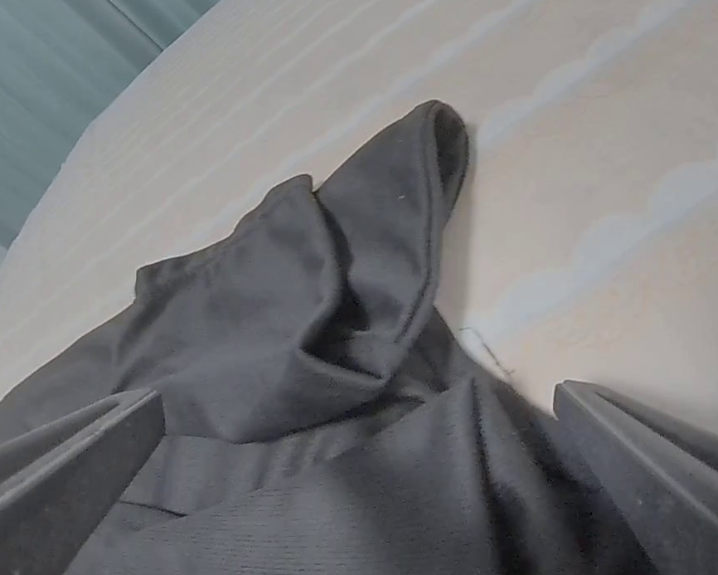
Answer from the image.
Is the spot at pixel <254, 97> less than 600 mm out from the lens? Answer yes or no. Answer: Yes
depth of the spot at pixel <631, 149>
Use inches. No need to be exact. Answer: 5 in or so.
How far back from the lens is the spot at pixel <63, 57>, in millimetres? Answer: Estimated at 1319 mm.
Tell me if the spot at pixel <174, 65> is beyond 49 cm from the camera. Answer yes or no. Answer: Yes
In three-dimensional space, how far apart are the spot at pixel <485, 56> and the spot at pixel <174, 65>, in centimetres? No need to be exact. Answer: Approximately 87 cm.
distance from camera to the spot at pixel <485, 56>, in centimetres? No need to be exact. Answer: 20 cm, roughly.
